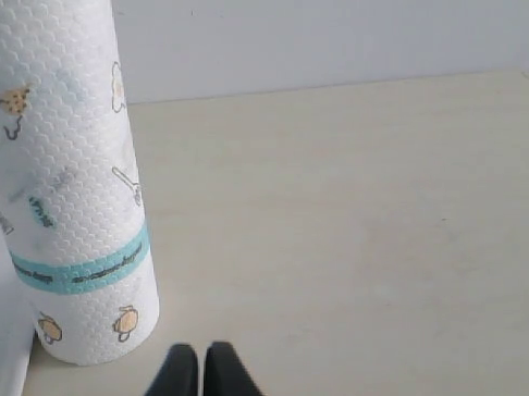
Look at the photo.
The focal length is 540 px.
Which of the gripper's sides, left or right, faces the printed paper towel roll from the wrist camera's view?
[1] right
[2] left
[2]
If this image is rotated 90 degrees counterclockwise, would the printed paper towel roll end up above or below the gripper?
[1] below
[2] above
[1]
